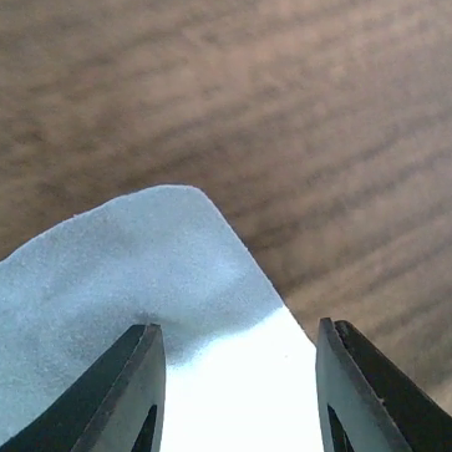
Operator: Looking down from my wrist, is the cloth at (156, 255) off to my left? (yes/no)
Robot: yes
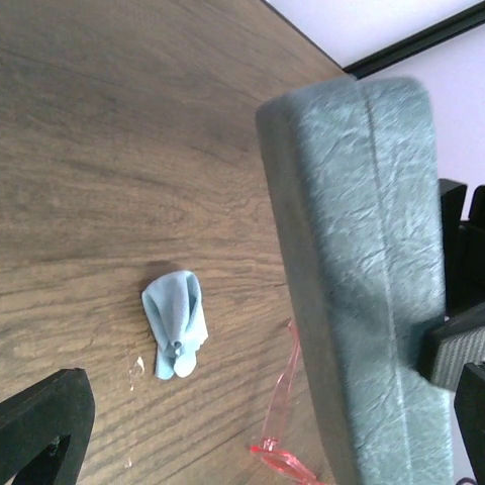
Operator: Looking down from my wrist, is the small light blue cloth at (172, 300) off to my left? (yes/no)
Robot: yes
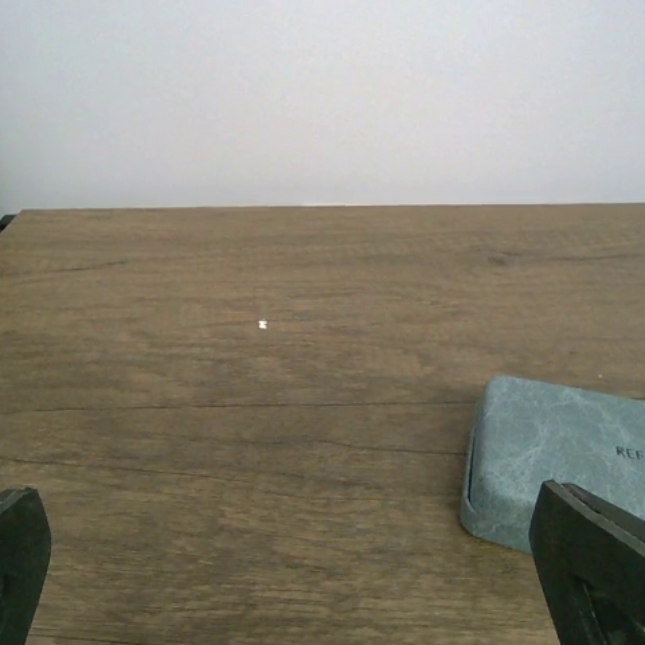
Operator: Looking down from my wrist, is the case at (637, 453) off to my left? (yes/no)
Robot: no
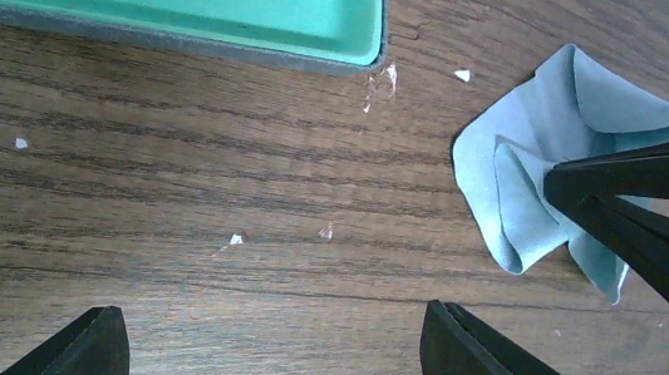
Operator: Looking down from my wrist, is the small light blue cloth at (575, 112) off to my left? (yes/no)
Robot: no
